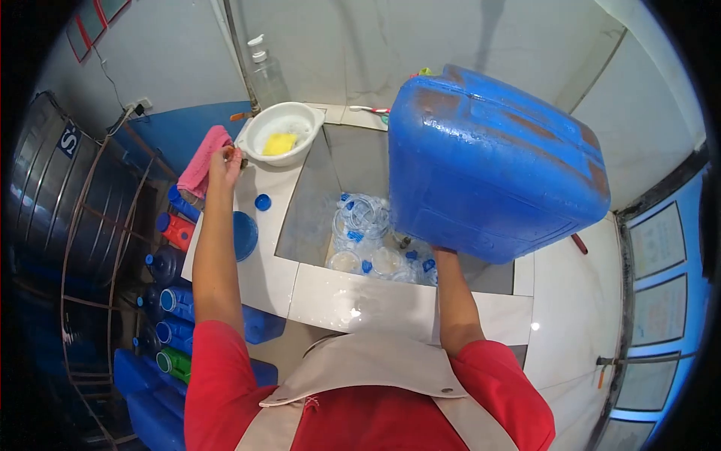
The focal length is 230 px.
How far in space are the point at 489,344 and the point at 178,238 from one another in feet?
4.57

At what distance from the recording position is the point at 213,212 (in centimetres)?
32.3

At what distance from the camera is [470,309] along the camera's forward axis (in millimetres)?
382

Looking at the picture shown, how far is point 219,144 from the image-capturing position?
421 mm

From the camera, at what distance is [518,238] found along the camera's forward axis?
307 mm

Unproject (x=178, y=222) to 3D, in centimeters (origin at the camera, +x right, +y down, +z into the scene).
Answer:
(-105.2, -1.2, 98.1)

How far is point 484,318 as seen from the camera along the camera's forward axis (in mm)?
463

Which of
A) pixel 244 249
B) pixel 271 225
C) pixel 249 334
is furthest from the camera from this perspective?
pixel 249 334

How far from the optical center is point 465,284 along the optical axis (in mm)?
425

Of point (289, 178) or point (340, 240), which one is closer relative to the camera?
point (289, 178)

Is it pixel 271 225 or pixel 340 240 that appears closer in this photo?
pixel 271 225

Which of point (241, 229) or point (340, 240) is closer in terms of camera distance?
point (241, 229)

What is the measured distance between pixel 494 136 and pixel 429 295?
387 millimetres

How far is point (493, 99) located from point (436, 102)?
75 millimetres

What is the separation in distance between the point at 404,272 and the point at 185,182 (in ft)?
2.54

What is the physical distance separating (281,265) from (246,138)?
1.112ft

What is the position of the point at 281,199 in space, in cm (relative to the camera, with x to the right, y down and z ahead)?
(-20.9, -6.4, 54.4)

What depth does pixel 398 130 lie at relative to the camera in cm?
23.1

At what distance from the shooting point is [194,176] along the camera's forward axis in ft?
1.24

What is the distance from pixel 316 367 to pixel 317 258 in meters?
0.65

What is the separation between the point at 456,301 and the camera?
39.9 centimetres

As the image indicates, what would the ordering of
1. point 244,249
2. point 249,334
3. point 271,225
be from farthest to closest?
point 249,334
point 271,225
point 244,249

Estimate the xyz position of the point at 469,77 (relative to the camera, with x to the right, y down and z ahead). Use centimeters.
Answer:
(12.9, -18.4, 22.4)
